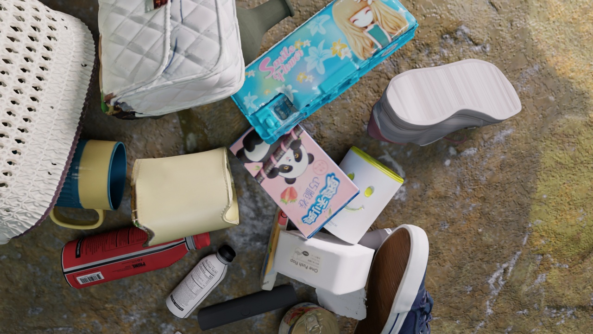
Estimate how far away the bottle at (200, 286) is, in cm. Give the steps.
Edge pixels: (231, 248), (172, 312)
Physical size ≈ 12.2 cm
Size in pixels = √((231 − 172)² + (312 − 248)²) = 87 px
Focal length ≈ 430 px
Distance from the camera = focal length × physical size / size in pixels = 430 × 12.2 / 87 = 60.3 cm
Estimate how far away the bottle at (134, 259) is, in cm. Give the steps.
Edge pixels: (61, 269), (208, 233)
Physical size ≈ 19.6 cm
Size in pixels = √((208 − 61)² + (269 − 233)²) = 151 px
Distance from the camera = focal length × physical size / size in pixels = 430 × 19.6 / 151 = 55.8 cm
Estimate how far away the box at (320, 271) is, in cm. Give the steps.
Edge pixels: (274, 258), (366, 282)
Physical size ≈ 13.2 cm
Size in pixels = √((366 − 274)² + (282 − 258)²) = 95 px
Distance from the camera = focal length × physical size / size in pixels = 430 × 13.2 / 95 = 59.7 cm
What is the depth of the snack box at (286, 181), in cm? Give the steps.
Edge pixels: (250, 127), (330, 220)
Physical size ≈ 15.3 cm
Size in pixels = √((330 − 250)² + (220 − 127)²) = 123 px
Distance from the camera = focal length × physical size / size in pixels = 430 × 15.3 / 123 = 53.5 cm
